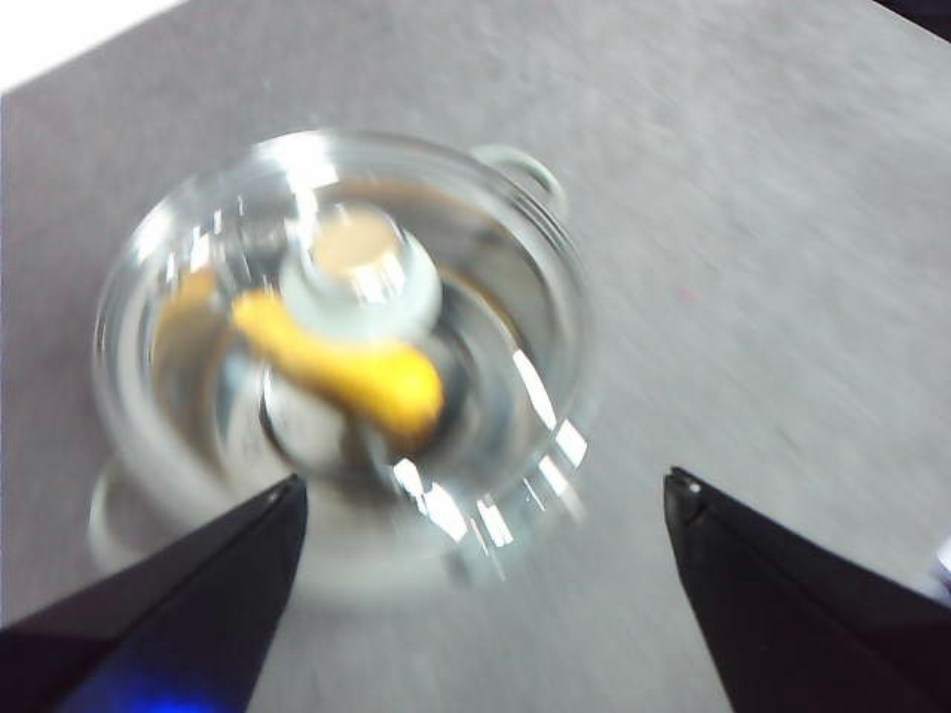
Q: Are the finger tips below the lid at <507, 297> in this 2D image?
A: Yes.
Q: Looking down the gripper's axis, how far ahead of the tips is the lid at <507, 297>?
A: 29.4 centimetres.
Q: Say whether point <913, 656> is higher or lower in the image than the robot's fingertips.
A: Lower.
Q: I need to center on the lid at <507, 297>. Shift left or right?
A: Right.
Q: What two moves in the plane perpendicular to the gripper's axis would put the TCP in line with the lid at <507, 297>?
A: Right by 1.3 centimetres and down by 4.1 centimetres.
